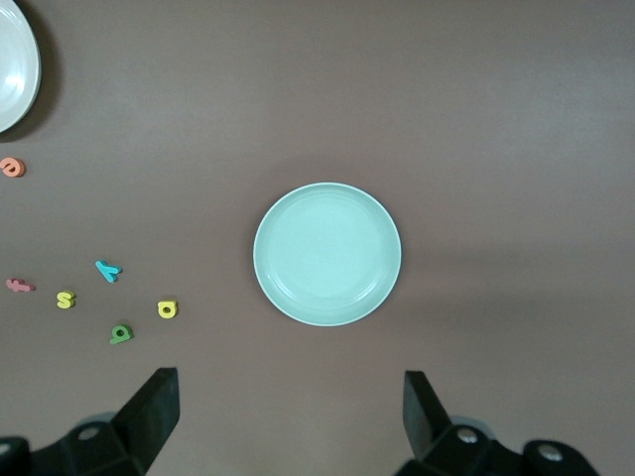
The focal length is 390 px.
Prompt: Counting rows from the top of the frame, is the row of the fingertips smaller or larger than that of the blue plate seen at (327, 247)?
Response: The row number is larger for the fingertips.

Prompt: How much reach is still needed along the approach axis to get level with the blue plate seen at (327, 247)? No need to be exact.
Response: Something like 15 in.

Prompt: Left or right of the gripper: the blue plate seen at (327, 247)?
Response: Pretty sure it's right.

